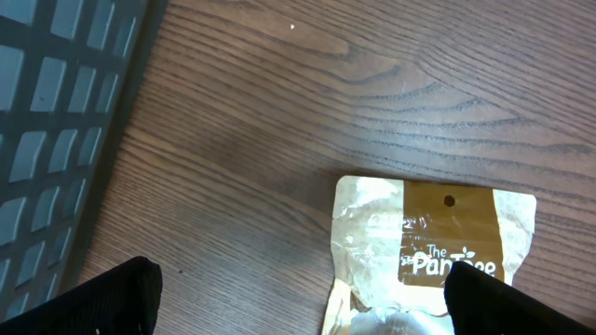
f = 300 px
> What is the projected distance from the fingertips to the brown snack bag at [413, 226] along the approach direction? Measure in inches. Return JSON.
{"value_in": 3}
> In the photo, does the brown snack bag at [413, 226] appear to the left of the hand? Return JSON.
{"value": false}
